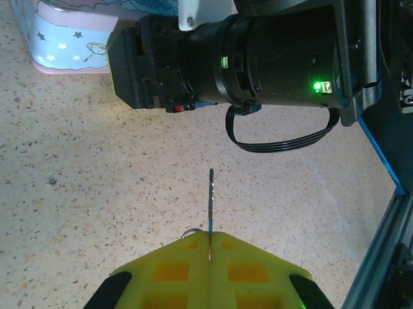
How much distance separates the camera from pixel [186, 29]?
168 mm from the camera.
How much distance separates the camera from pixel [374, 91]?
117 mm from the camera.
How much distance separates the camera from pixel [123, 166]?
228 mm from the camera.
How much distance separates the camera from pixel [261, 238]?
290 mm from the camera.
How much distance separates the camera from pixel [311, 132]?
457 mm from the camera.
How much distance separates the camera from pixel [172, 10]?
230 mm from the camera.
